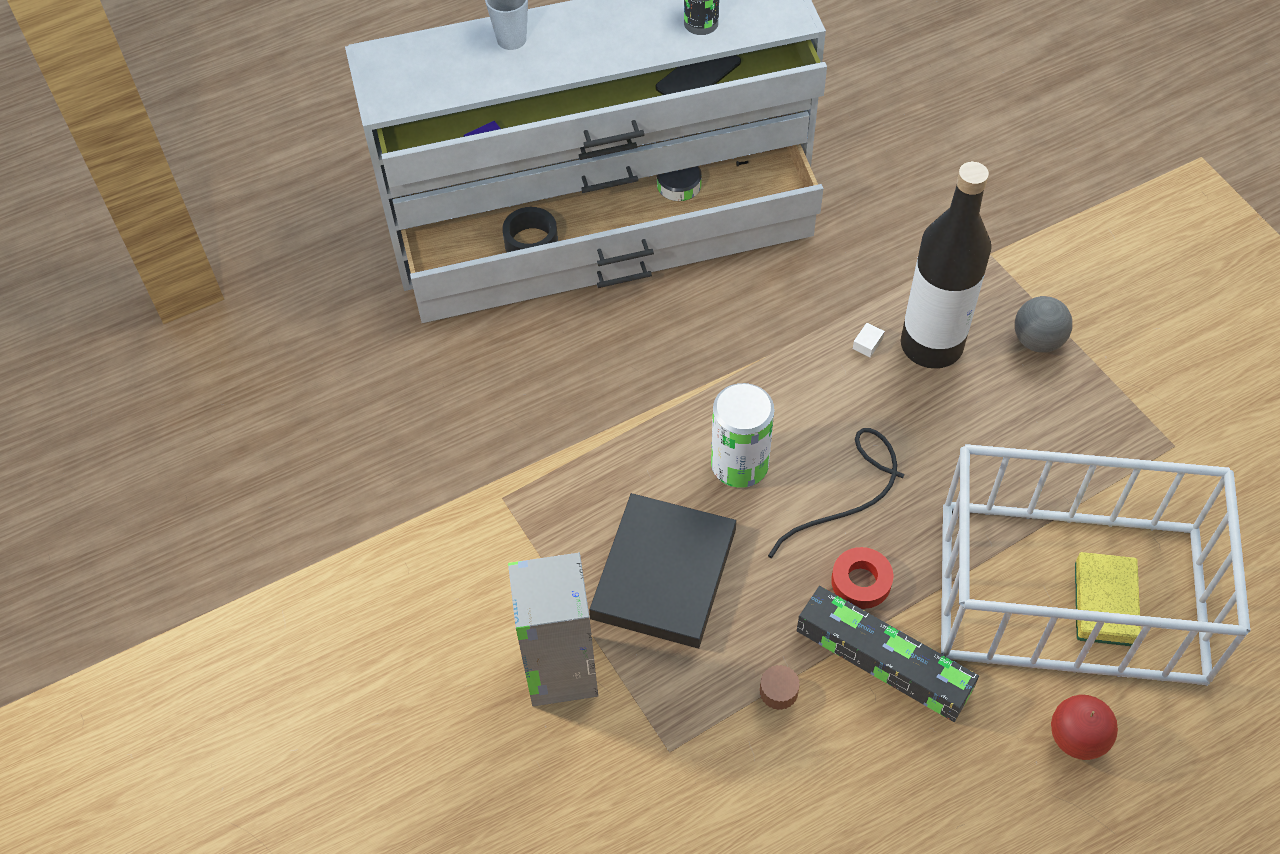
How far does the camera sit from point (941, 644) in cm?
159.6

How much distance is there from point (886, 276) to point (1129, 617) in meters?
1.478

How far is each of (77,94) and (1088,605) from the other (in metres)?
1.707

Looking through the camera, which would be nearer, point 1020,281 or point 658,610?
point 658,610

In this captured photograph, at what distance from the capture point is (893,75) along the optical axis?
10.357ft

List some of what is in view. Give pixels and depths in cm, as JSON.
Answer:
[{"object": "bottle", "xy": [948, 276], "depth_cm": 164.9}]

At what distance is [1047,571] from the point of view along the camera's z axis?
1649mm

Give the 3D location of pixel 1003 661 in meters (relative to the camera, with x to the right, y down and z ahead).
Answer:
(0.381, 0.246, 1.581)

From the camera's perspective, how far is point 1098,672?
157.4 cm

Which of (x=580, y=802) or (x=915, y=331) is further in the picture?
(x=915, y=331)

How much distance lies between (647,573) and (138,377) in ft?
4.938

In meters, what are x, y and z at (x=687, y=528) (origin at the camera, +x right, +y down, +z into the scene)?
(0.052, 0.111, 1.657)

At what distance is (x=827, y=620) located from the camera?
1.579 m

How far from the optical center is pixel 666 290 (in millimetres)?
2866

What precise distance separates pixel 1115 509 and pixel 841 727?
0.391 meters

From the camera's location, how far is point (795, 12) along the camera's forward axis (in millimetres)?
2626

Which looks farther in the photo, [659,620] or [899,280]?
[899,280]

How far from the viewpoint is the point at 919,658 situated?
61.18 inches
